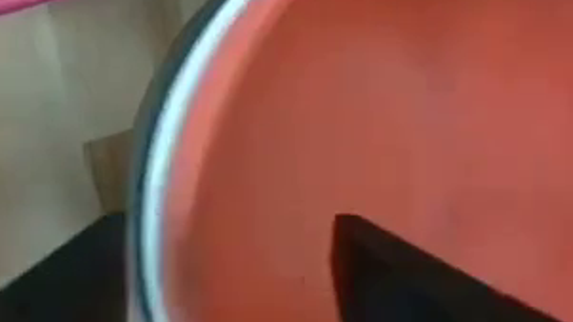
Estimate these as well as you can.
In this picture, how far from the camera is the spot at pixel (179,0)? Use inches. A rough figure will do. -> Depth: 8in.
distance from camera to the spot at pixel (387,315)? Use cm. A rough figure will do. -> 9cm, roughly.
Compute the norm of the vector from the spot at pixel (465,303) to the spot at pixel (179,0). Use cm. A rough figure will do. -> roughly 16cm
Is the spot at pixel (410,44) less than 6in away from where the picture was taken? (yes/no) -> No.
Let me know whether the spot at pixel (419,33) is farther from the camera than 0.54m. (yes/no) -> No.
